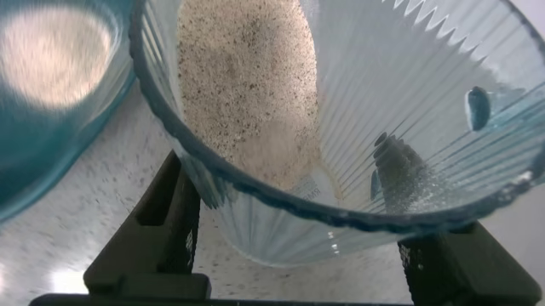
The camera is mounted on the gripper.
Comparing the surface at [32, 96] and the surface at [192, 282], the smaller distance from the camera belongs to the surface at [192, 282].
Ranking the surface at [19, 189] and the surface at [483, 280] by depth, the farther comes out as the surface at [19, 189].
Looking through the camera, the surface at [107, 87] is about 207 millimetres away.
